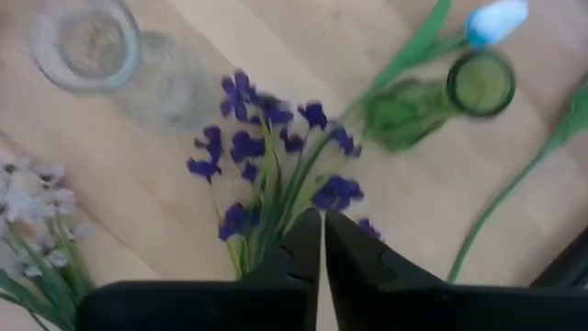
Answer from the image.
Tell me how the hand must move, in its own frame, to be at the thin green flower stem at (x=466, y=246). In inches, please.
right 6.0 inches; down 4.5 inches; forward 5.6 inches
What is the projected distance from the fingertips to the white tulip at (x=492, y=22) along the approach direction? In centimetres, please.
17.5 centimetres
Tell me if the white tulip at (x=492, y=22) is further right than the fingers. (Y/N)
Y
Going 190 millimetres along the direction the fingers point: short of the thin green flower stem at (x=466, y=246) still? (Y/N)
N
